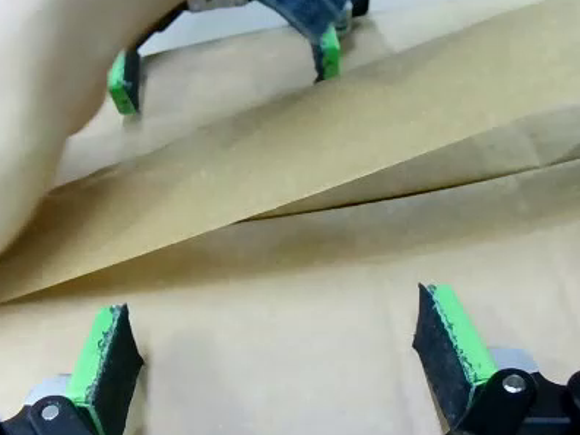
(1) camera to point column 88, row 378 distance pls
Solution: The depth is 10.7 centimetres.
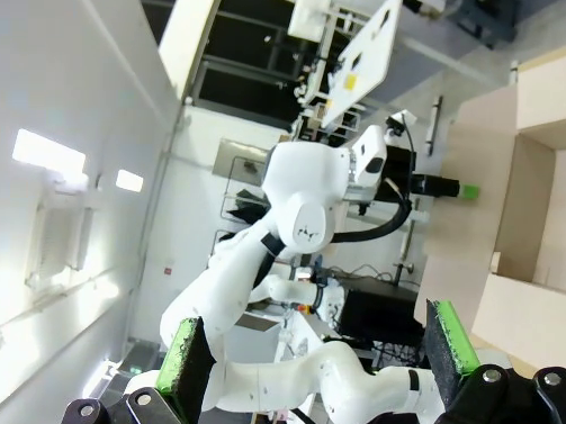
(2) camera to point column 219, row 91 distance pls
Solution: The depth is 308.9 centimetres.
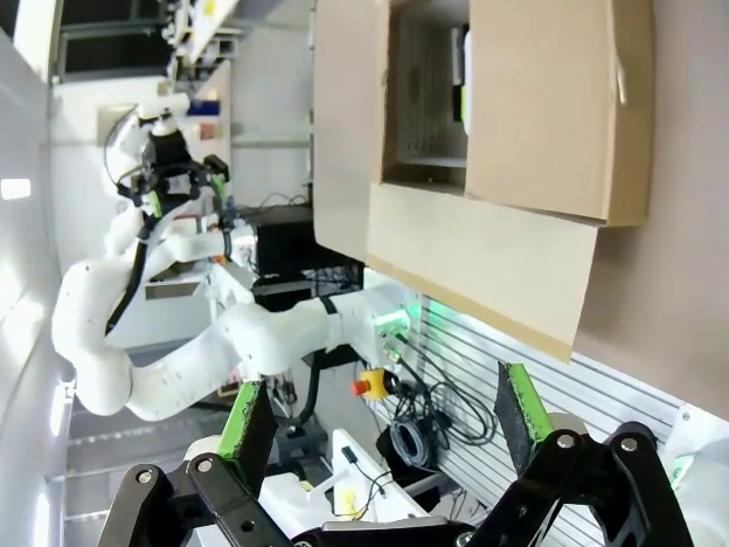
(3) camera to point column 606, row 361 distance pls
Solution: The depth is 40.1 centimetres.
